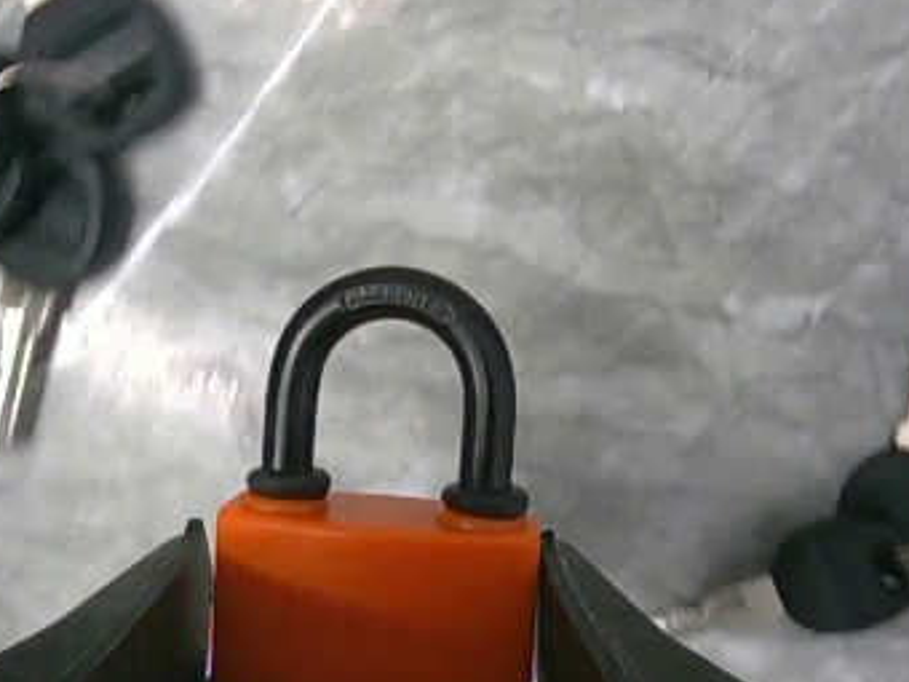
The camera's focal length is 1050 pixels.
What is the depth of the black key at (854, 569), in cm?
17.9
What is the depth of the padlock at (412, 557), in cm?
13.1
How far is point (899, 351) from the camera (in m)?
0.180
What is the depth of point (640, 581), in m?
0.199
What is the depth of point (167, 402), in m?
0.204
